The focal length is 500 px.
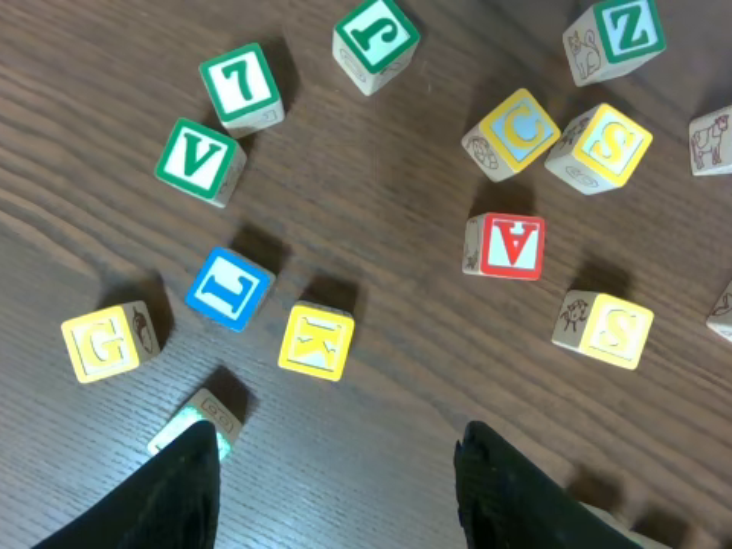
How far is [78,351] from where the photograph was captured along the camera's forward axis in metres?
0.218

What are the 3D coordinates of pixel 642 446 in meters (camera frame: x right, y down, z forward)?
(0.149, 0.093, 0.275)

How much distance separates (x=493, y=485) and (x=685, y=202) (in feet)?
0.854

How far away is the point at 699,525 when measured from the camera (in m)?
0.279

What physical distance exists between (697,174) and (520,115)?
114mm

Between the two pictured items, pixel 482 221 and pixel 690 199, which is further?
pixel 690 199

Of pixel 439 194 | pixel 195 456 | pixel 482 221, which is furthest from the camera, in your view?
pixel 439 194

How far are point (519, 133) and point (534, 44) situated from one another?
0.216 feet

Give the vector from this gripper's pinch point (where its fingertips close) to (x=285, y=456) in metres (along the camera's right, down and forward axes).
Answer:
(-0.035, 0.062, 0.163)

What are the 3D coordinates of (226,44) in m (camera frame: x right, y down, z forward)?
(-0.073, -0.119, 0.251)

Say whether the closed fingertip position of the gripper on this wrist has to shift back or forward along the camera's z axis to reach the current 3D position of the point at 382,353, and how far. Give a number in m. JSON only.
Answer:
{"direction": "forward", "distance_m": 0.166}

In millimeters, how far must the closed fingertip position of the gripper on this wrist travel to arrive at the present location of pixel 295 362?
135

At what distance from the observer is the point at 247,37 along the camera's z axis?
25.2cm

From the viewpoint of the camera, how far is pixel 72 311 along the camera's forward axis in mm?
246

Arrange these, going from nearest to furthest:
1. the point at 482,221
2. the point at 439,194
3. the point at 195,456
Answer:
the point at 195,456 → the point at 482,221 → the point at 439,194

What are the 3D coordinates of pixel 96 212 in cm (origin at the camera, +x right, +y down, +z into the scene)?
(-13.9, -3.2, 24.6)

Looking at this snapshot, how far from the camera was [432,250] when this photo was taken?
263 mm

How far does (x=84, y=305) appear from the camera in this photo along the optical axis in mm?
247

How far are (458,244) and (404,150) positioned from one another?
0.186ft

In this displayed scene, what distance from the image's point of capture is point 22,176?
24.3 centimetres

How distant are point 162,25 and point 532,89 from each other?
0.196 m

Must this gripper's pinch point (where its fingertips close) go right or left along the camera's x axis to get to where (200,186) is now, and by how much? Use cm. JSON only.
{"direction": "left", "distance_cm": 6.9}

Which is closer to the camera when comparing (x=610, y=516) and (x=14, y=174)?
(x=14, y=174)

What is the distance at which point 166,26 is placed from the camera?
0.815ft

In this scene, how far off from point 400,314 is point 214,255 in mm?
100

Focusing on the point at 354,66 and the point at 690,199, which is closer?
the point at 354,66

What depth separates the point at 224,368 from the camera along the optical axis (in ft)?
0.833
